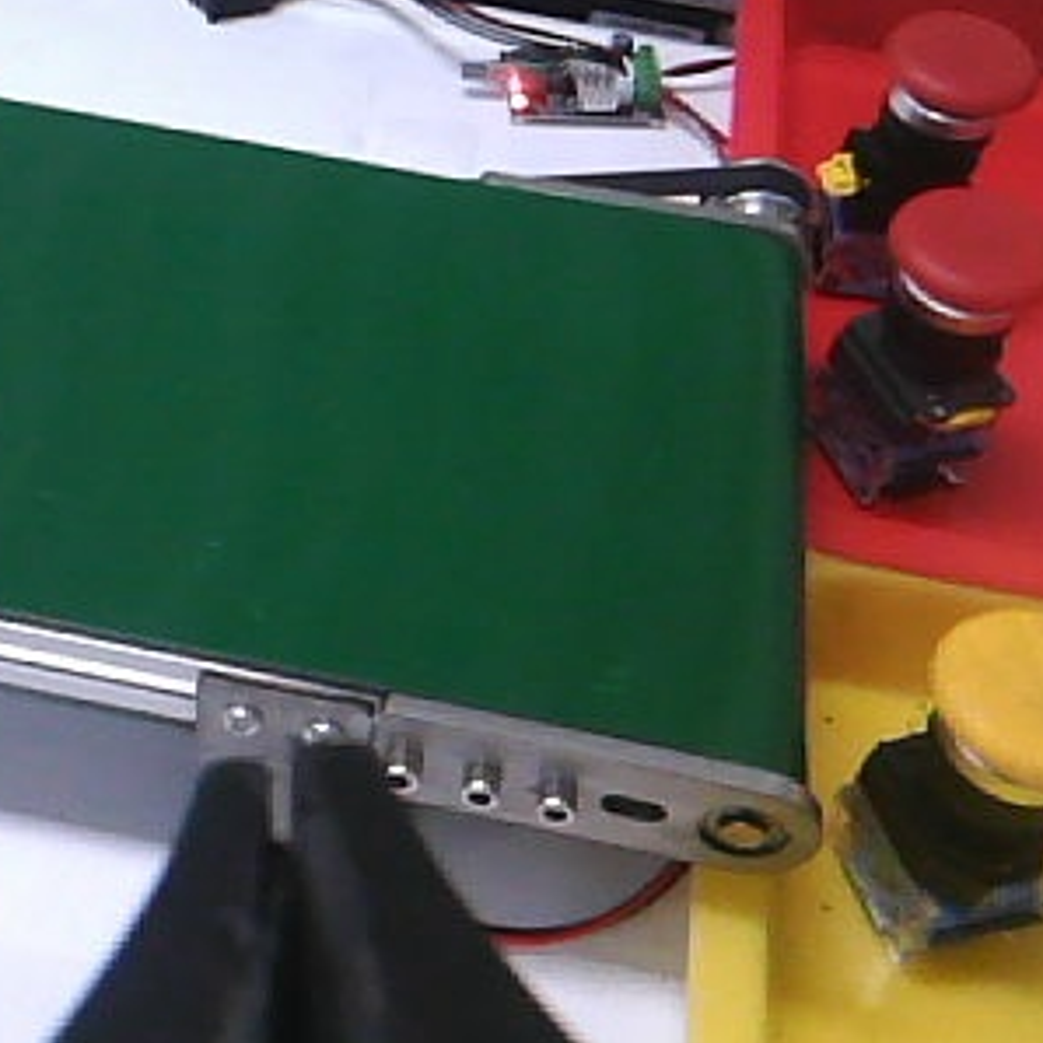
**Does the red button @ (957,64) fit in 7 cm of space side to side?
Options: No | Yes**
Yes

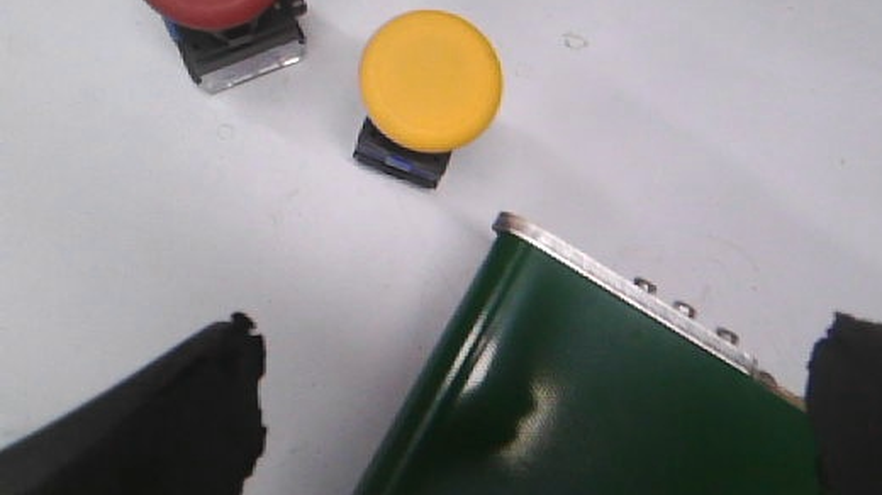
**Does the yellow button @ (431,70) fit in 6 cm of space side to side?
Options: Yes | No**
Yes

